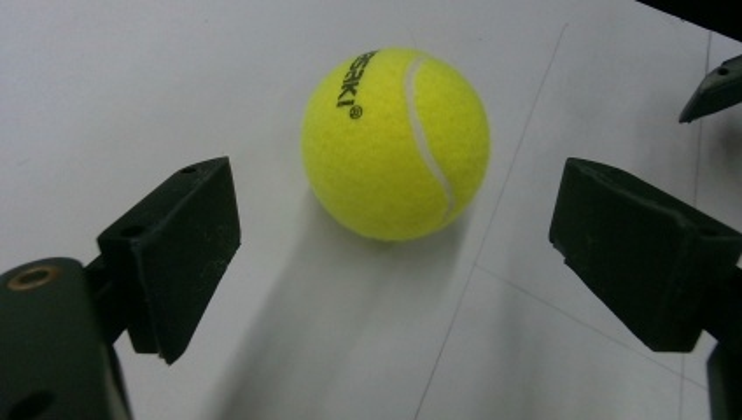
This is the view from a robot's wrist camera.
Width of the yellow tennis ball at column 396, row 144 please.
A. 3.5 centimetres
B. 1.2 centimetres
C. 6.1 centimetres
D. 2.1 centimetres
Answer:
C. 6.1 centimetres
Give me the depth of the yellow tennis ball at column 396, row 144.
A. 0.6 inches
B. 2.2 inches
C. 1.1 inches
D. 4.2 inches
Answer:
D. 4.2 inches
